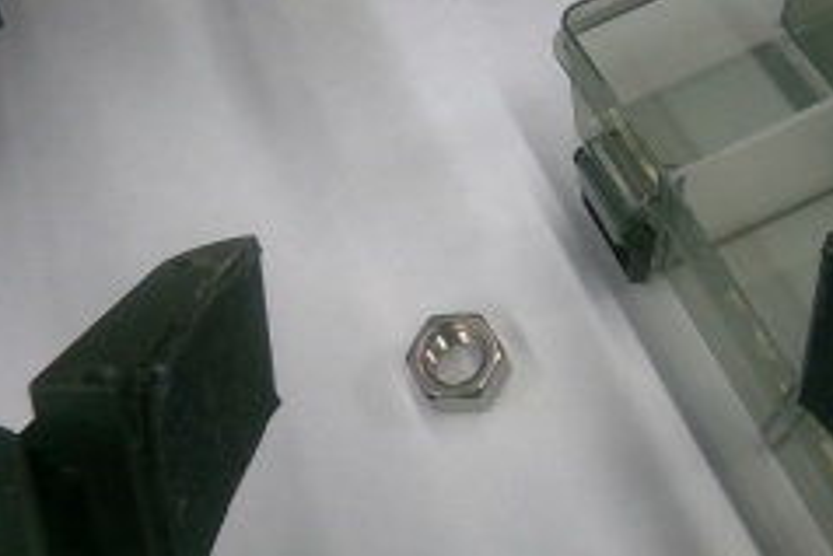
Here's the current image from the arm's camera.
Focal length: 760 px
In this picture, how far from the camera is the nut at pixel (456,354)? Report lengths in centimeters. Estimated at 18.3 centimeters.
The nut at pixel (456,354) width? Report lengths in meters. roughly 0.022 meters
